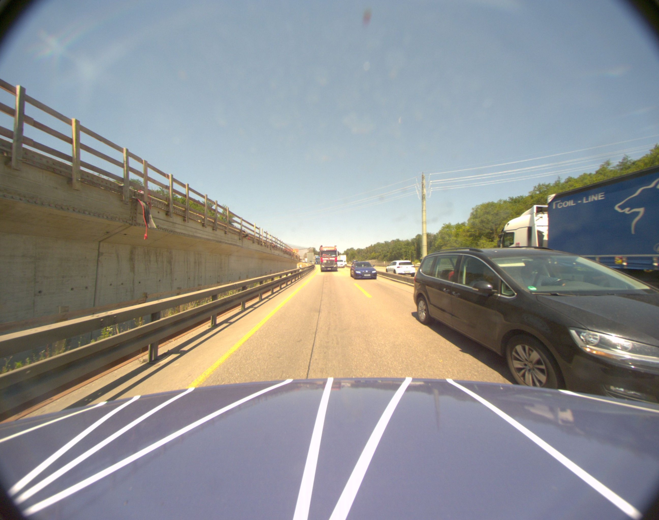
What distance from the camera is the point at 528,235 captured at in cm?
1057

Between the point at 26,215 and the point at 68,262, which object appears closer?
the point at 26,215

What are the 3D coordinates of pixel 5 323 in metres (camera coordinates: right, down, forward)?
(-7.51, 1.41, 5.35)

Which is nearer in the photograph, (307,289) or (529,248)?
(529,248)

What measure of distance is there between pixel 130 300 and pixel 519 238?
16.7 meters

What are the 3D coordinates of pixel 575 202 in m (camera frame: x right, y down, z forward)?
(9.83, -2.40, 9.30)

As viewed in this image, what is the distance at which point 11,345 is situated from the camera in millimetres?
5453

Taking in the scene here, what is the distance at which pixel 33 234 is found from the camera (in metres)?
5.60

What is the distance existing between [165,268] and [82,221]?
491 centimetres

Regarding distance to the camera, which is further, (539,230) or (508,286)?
(539,230)

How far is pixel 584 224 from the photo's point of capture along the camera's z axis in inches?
318

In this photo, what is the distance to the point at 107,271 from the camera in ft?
25.7

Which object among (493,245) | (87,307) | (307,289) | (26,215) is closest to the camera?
(26,215)

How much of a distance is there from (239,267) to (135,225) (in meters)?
12.1

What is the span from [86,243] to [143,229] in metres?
1.53

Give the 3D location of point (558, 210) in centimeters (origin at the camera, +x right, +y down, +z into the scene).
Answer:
(896, -207, 909)

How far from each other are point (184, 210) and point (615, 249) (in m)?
15.6

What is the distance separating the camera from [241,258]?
66.2 ft

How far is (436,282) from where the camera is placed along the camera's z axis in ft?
15.0

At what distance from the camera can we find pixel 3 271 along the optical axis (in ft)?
17.5

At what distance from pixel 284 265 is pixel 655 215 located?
41684 millimetres

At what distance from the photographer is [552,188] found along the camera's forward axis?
251 ft

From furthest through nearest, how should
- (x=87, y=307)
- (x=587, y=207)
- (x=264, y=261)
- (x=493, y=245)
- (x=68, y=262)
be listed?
(x=493, y=245) → (x=264, y=261) → (x=587, y=207) → (x=87, y=307) → (x=68, y=262)
